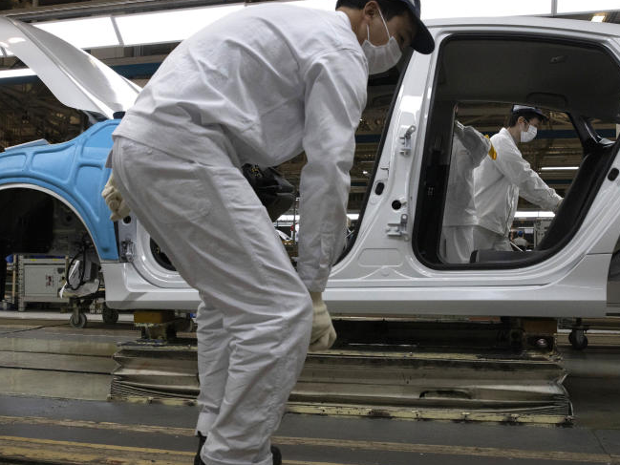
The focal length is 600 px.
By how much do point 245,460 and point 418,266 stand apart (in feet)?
4.34

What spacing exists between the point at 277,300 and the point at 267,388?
0.22 meters

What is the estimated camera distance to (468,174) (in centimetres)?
380

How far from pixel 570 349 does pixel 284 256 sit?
4157 mm

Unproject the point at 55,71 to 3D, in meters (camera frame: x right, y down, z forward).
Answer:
(-1.39, -0.89, 3.39)

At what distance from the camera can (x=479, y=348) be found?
2.95 m

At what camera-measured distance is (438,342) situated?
3.41 metres

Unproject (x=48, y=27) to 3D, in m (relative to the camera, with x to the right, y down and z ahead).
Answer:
(-2.66, -2.10, 6.28)

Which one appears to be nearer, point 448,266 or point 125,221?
point 448,266

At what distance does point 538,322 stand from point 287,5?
70.6 inches

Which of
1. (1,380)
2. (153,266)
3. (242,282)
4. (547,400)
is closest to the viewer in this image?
(242,282)

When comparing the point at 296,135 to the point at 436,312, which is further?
the point at 436,312

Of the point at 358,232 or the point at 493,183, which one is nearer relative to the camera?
the point at 358,232

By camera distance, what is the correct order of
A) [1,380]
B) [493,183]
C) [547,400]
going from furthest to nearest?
[493,183] → [1,380] → [547,400]

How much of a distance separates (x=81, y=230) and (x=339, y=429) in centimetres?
264

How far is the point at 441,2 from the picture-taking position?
16.1 feet

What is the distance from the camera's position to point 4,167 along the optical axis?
3.41 meters

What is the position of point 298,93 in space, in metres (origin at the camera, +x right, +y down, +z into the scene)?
(-0.03, -0.38, 1.64)

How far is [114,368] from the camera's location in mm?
4135

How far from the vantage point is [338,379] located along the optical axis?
2.75 meters

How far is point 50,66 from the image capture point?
3385mm

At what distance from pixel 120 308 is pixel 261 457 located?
1805 millimetres

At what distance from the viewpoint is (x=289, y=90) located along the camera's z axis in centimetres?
163
